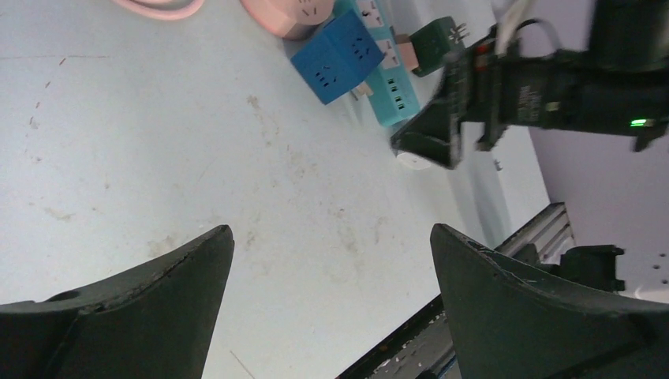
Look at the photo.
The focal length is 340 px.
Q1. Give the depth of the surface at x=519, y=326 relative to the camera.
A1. Maybe 7.8 cm.

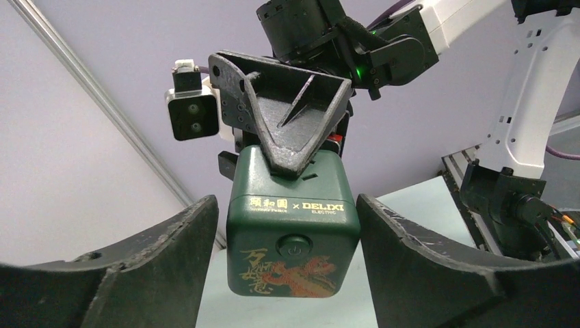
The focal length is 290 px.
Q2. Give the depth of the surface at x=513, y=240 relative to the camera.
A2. Maybe 40.7 cm.

